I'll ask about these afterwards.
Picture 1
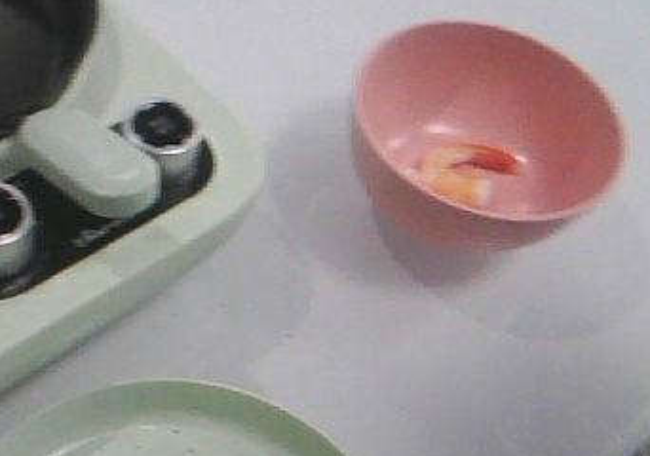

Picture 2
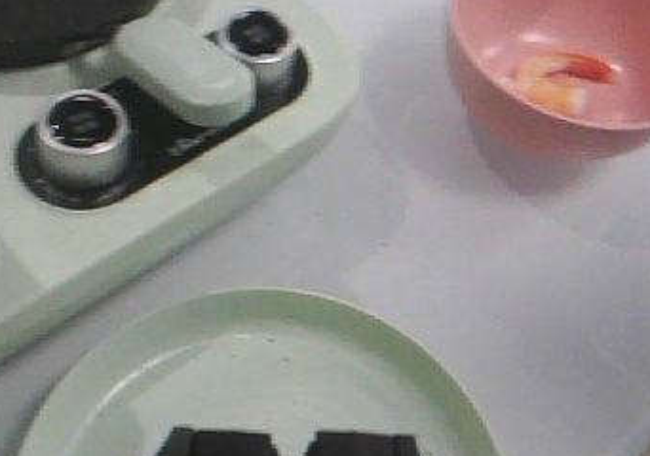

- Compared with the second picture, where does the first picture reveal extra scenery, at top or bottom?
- Top
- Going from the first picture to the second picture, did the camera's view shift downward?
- Yes
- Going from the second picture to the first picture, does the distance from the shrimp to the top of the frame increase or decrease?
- Increase
